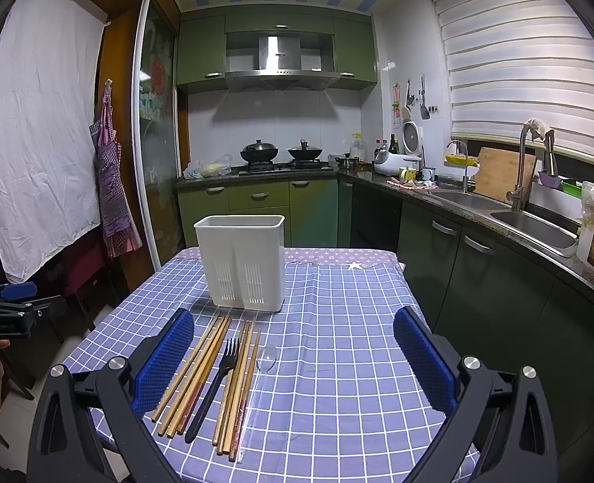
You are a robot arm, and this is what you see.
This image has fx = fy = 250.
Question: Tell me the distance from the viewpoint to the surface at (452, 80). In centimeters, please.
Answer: 114.0 centimeters.

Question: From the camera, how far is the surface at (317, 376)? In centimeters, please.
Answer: 28.4 centimeters.

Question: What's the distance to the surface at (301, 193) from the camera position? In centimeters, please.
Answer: 189.7 centimeters.

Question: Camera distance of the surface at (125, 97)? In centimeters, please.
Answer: 95.3 centimeters.

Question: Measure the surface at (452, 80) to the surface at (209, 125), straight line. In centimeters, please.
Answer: 210.4 centimeters.

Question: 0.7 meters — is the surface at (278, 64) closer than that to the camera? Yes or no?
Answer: No.

